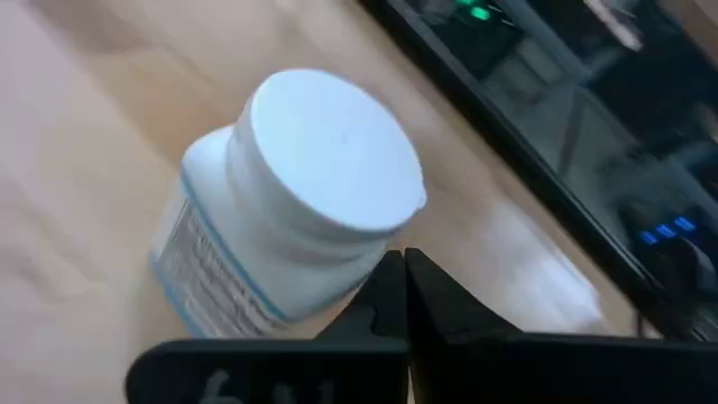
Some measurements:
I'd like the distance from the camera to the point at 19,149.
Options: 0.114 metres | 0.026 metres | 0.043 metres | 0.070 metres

0.114 metres

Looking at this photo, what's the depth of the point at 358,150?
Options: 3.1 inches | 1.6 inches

3.1 inches

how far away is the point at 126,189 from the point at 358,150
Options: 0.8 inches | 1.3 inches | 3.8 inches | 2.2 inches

3.8 inches

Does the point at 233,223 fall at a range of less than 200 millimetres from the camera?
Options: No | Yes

Yes

